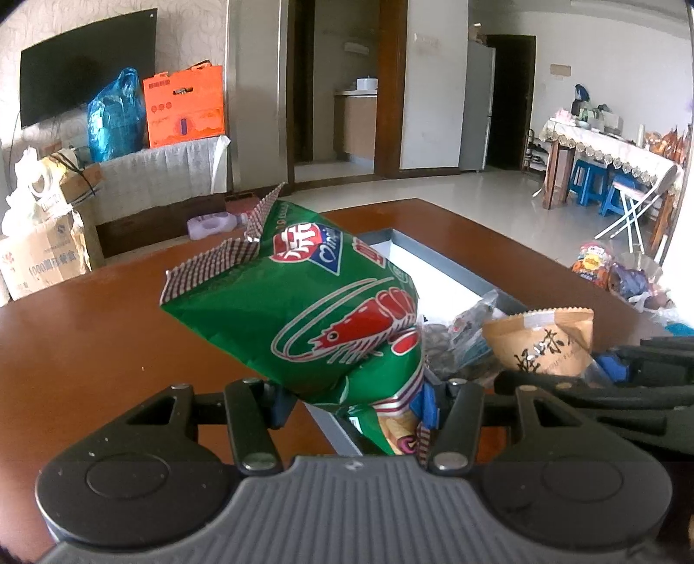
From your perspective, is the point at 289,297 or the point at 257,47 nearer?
the point at 289,297

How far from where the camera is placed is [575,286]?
13.35 inches

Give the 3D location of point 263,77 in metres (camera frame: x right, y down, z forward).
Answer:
(-0.577, -1.328, 1.662)

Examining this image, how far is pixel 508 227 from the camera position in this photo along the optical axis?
6.038ft

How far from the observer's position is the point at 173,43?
1.264 meters

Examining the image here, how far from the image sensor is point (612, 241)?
72.65 inches

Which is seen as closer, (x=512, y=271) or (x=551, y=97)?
(x=512, y=271)

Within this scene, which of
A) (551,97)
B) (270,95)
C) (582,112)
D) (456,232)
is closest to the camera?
(456,232)

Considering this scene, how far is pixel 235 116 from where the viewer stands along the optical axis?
1707 millimetres

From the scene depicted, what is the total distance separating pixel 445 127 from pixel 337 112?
1252 millimetres

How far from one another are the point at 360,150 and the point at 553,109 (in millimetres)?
2760

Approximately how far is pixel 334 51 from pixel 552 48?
2.918 m

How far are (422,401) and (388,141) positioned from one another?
2.771 meters

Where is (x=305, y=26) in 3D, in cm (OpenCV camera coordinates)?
(-52.5, -278.5, 256.1)

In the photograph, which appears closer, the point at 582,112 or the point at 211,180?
the point at 211,180

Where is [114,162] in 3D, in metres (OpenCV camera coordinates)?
(-1.140, -0.593, 1.119)

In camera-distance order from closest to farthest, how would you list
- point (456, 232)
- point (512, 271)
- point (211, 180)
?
point (512, 271)
point (456, 232)
point (211, 180)

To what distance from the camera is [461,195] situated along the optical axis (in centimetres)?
237.2

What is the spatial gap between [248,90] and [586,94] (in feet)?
12.718

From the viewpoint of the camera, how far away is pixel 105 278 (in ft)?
1.024

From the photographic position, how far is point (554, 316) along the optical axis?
147mm

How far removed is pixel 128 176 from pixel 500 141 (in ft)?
14.472

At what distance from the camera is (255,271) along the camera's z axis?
0.095 m
